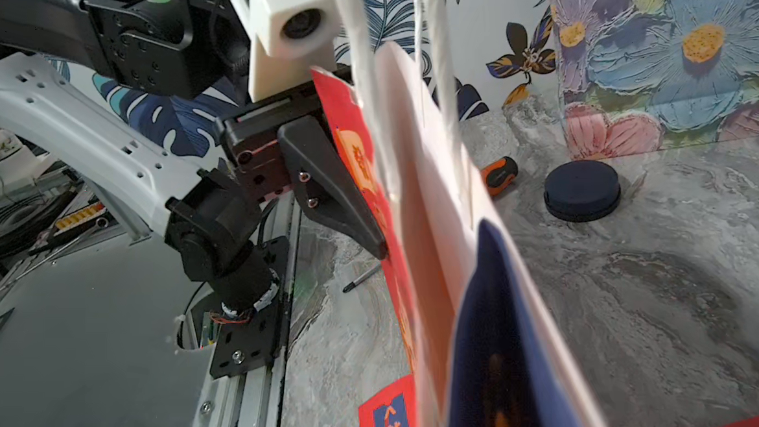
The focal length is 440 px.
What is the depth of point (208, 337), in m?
0.506
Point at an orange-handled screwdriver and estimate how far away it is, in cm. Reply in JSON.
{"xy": [500, 171], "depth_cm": 54.5}
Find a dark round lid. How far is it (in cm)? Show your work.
Position in the image: (583, 185)
Opposite edges: (544, 191), (619, 191)
Apparent size = 619 - 544 = 75 px
Actual size ~ 7.8 cm
Distance = focal length * actual size / apparent size = 440 * 7.8 / 75 = 45.8 cm
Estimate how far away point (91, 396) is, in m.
0.491
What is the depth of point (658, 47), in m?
0.453
